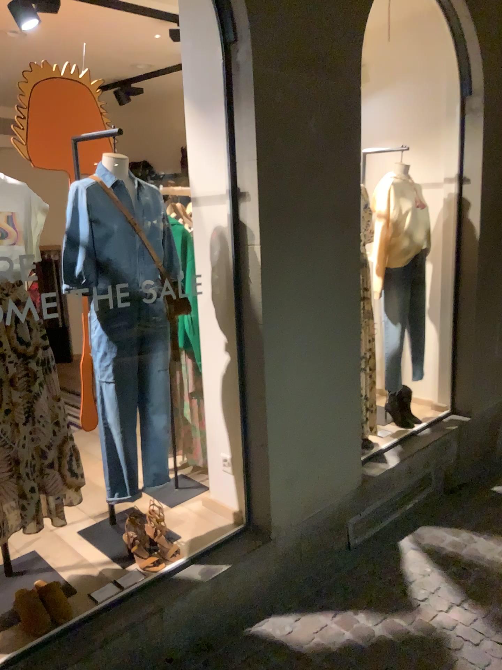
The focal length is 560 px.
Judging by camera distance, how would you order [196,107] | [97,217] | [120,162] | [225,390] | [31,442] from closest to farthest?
[31,442] < [97,217] < [120,162] < [196,107] < [225,390]

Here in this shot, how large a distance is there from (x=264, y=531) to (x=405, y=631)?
0.69 meters

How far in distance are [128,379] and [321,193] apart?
1.14 meters

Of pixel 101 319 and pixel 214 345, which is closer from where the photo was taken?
pixel 101 319

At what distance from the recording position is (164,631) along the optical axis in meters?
2.10

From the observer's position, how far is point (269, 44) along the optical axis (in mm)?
2119

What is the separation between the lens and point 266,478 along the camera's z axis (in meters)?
2.44

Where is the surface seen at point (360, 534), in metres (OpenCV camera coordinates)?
(0.59, 1.10, 2.97)

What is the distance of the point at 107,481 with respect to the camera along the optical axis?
7.50ft

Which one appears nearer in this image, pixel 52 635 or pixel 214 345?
pixel 52 635

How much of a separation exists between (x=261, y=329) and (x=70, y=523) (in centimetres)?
130

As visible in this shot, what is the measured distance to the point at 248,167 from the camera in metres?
2.16

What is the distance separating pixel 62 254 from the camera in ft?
6.62

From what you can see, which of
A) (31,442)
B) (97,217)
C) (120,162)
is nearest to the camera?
(31,442)

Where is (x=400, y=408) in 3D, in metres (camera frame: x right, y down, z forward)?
(1.00, 0.54, 3.72)

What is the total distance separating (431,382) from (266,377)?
1964mm

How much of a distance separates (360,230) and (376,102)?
47.1 inches

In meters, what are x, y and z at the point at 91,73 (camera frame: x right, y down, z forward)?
(-1.06, -1.69, 3.73)

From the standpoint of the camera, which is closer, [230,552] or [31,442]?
[31,442]

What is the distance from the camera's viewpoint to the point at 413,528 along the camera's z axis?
3186mm

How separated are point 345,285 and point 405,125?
1.75 metres

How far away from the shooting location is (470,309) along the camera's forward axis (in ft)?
11.8

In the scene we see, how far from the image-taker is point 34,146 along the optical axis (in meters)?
2.39
